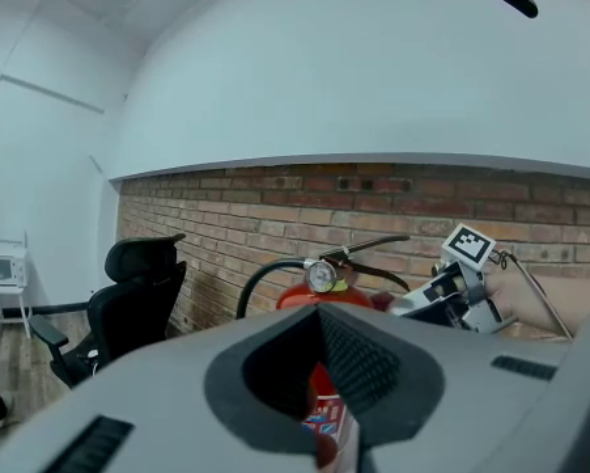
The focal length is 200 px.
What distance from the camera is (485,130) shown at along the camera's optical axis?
287 millimetres

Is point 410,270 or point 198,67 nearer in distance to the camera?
point 410,270

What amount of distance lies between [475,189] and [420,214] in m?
0.181

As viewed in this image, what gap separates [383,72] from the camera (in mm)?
382

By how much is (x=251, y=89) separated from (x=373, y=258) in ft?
2.381

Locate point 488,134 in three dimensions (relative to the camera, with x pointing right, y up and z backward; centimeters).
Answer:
(43.8, 21.7, -28.6)

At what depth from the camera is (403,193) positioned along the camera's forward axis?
0.523 metres

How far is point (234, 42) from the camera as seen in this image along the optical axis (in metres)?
0.652

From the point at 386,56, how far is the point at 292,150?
1.267 feet

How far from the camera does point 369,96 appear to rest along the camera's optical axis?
410 millimetres

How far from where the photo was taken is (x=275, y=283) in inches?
29.62

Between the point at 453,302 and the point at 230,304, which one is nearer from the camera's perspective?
the point at 453,302

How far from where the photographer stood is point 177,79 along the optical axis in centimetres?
90.4

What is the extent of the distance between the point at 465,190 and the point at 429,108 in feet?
0.854

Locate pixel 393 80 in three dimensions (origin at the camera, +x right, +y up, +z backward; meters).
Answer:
(0.250, 0.399, -0.375)

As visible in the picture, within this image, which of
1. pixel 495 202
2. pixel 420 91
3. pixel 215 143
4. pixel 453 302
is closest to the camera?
pixel 453 302

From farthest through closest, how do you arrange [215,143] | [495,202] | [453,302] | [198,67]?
[198,67] > [215,143] > [495,202] > [453,302]

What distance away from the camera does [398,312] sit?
23.9 cm

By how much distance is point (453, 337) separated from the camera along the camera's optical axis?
0.064 metres

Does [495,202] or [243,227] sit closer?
[495,202]

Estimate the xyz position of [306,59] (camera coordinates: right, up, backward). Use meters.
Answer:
(0.026, 0.567, -0.485)

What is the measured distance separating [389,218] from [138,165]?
4.976 feet

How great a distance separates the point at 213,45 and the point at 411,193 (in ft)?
4.013
